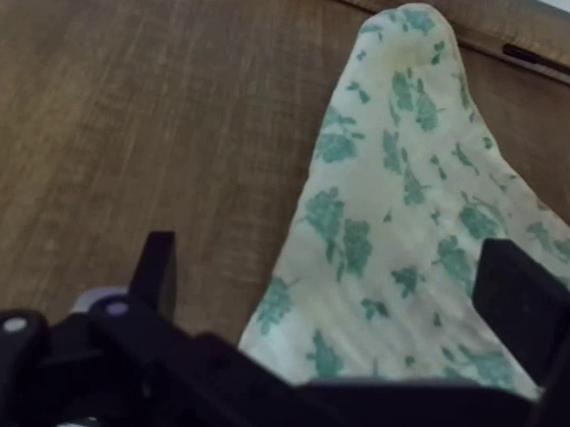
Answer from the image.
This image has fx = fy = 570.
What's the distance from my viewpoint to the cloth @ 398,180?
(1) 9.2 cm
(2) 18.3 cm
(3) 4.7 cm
(2)
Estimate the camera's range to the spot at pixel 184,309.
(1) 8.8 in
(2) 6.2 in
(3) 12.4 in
(2)
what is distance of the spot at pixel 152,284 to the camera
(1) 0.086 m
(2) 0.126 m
(2)
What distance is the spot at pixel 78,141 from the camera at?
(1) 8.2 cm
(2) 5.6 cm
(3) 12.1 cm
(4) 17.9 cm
(4)
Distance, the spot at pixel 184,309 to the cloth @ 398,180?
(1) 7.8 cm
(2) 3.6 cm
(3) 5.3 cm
(1)
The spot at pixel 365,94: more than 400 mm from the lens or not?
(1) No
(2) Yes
(1)
